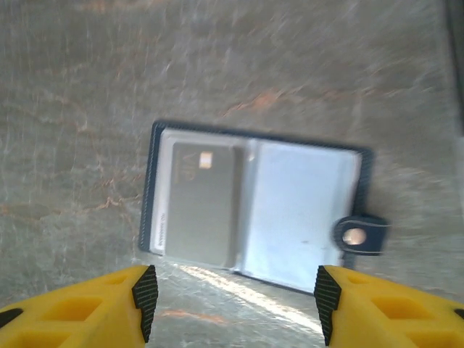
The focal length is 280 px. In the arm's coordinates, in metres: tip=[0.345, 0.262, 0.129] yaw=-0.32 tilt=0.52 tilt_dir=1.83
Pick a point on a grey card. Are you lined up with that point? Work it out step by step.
Grey card: pixel (203, 204)
Where the gripper would land: (280, 220)
Offset right in the image ≈ -0.055 m
Offset up in the image ≈ 0.009 m
Image right, in the arm's axes = (cos(yaw), sin(yaw)) = (cos(-0.32), sin(-0.32)) = (0.949, -0.315)
Image up, in the arm's axes = (-sin(yaw), cos(yaw)) = (0.315, 0.949)
Move = offset right × image right + offset up × image up = -0.055 × (0.949, -0.315) + 0.009 × (0.315, 0.949) = (-0.049, 0.026) m
Goal = tip + move = (0.345, 0.262) + (-0.049, 0.026) = (0.296, 0.288) m
Length of the move = √((-0.049)² + 0.026²) = 0.055 m
Lined up (within 0.02 m)? 0.055 ≥ 0.02, so no
